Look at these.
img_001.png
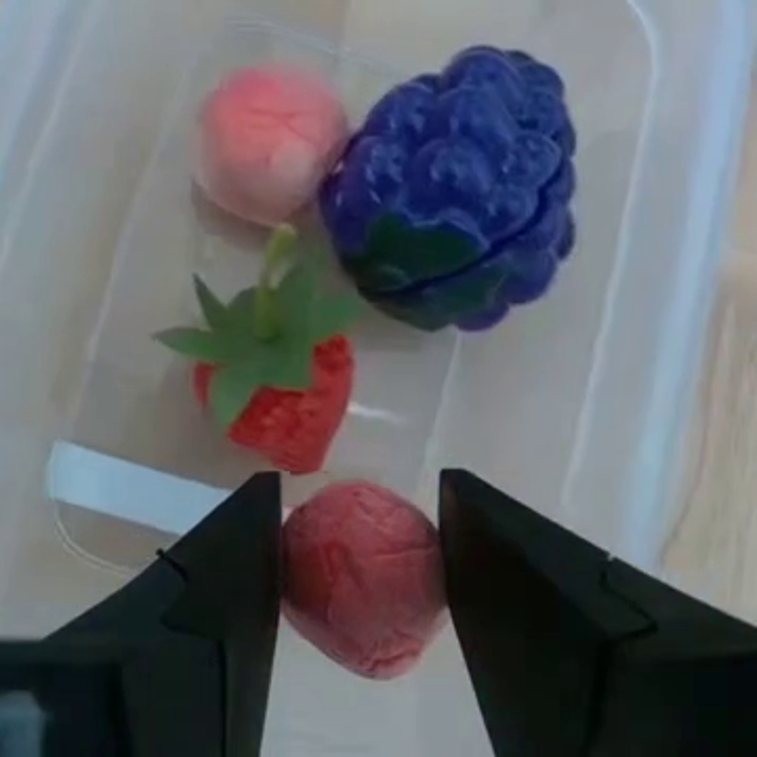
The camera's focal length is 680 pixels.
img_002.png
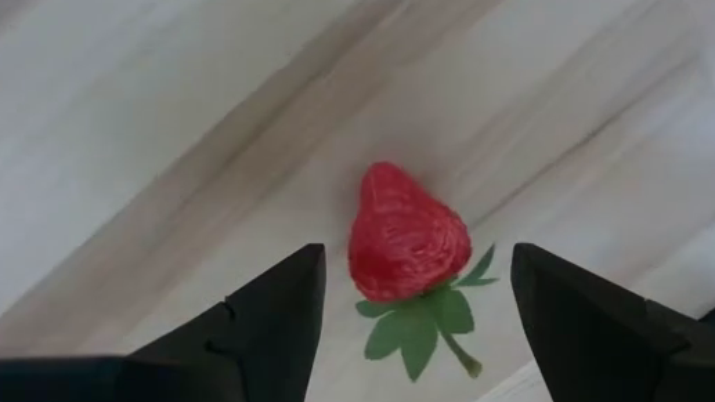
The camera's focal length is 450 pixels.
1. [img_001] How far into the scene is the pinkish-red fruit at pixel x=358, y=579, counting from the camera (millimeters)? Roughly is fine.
Seen from the camera, the pinkish-red fruit at pixel x=358, y=579 lies at a depth of 93 mm.
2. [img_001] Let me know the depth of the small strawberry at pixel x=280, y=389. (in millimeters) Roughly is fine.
The camera is separated from the small strawberry at pixel x=280, y=389 by 124 mm.
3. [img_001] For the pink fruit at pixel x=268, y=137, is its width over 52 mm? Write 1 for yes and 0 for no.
0
